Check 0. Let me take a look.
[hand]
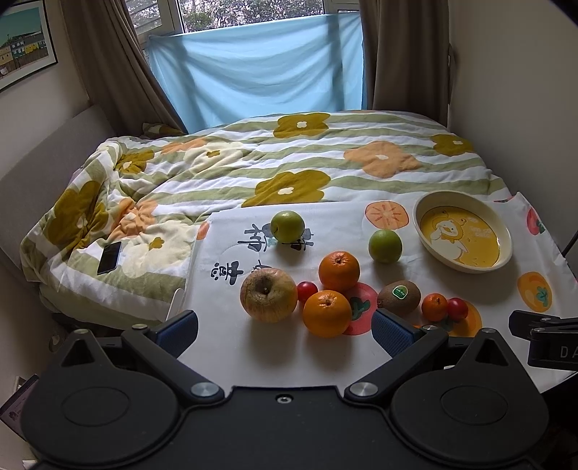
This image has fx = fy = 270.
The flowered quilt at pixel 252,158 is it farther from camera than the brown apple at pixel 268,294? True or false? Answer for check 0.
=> true
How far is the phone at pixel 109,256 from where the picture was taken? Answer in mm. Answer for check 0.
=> approximately 773 mm
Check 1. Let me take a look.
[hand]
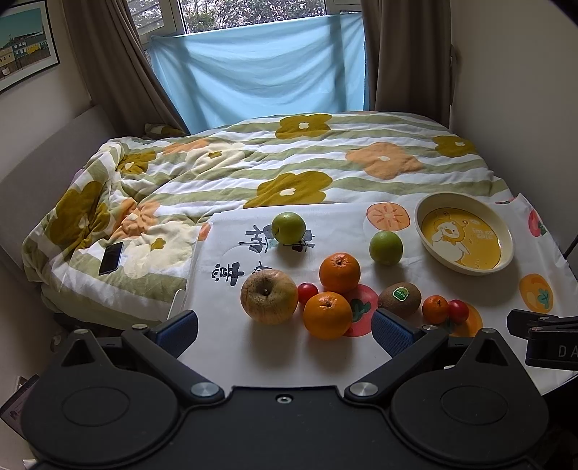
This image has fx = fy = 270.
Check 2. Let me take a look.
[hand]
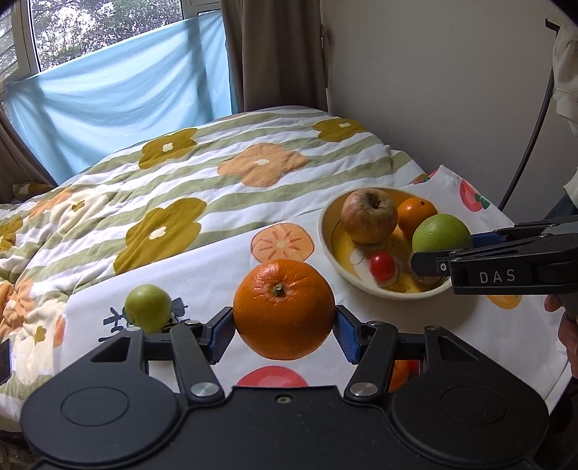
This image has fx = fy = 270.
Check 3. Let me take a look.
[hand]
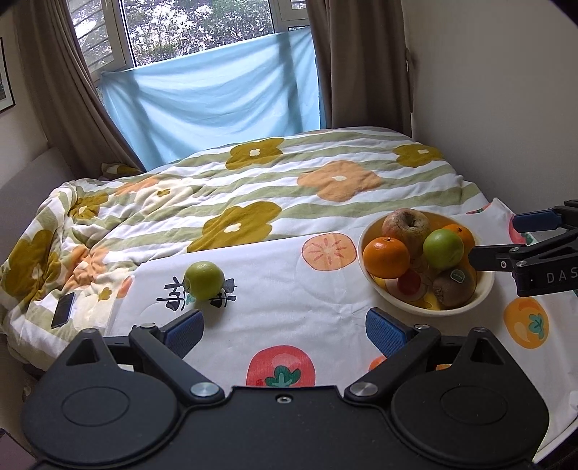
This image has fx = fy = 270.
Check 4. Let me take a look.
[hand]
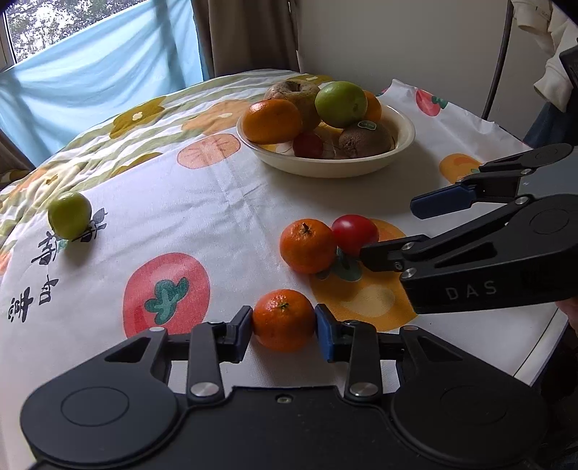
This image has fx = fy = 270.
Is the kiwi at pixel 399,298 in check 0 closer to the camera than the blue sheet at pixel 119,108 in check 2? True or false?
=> true
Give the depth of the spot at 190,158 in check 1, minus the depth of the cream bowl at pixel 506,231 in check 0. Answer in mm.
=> 746 mm
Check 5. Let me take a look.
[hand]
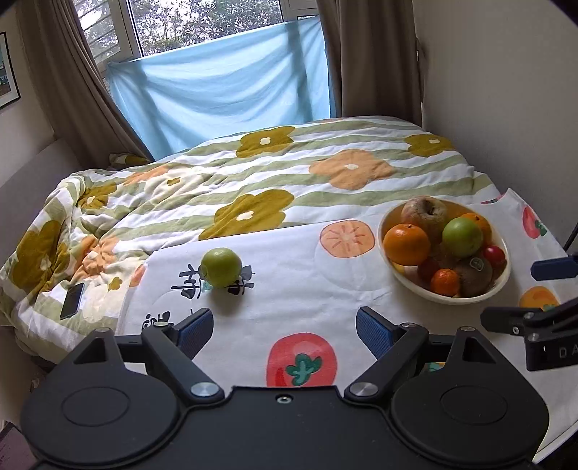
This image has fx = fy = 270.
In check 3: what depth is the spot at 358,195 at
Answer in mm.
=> approximately 838 mm
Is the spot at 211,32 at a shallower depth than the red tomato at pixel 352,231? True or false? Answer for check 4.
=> false
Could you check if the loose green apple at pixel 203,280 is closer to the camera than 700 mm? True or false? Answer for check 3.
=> true
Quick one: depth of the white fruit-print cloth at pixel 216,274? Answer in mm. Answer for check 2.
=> approximately 334 mm
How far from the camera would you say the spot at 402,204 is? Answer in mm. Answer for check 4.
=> approximately 227 mm
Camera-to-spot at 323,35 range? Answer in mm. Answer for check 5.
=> approximately 1105 mm
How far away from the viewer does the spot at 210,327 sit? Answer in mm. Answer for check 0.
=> approximately 363 mm
